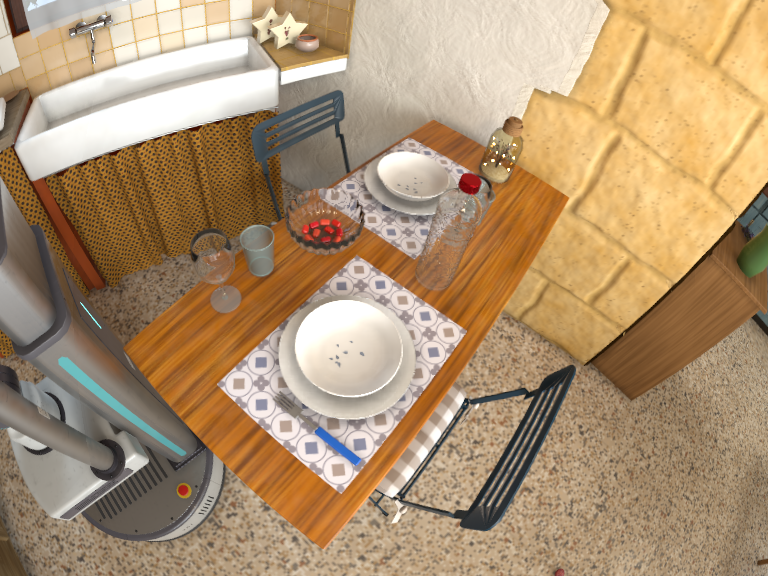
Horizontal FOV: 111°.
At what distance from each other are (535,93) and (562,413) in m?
1.290

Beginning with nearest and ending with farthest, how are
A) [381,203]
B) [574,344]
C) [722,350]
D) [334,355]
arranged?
[334,355], [381,203], [574,344], [722,350]

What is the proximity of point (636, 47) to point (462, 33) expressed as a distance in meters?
0.540

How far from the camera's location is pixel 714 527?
1247 mm

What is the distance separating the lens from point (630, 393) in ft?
5.297

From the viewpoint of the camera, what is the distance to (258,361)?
718 millimetres

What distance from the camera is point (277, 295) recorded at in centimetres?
81.0

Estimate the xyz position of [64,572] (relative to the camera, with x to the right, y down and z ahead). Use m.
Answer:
(-1.179, 1.050, 0.846)

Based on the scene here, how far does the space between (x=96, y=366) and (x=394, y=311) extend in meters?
0.586

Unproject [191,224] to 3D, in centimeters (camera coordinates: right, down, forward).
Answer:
(-85.2, -28.1, 159.9)

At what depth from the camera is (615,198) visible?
113.5cm

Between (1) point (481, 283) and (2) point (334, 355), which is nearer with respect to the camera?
(2) point (334, 355)

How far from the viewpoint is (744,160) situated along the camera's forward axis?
76.9 centimetres

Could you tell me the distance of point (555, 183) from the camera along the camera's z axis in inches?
49.10

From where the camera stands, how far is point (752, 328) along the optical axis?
209.6 cm

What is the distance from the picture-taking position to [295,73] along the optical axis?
126.6cm

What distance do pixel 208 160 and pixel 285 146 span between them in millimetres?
436

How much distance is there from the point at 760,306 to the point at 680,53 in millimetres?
894

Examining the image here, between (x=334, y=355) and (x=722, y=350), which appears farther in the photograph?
(x=722, y=350)

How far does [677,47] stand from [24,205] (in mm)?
2144

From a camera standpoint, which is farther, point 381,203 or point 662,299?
point 662,299

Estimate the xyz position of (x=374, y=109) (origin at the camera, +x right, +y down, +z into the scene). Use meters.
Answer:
(-0.038, -0.711, 1.471)

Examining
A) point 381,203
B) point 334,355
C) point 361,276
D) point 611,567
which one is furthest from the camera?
point 611,567
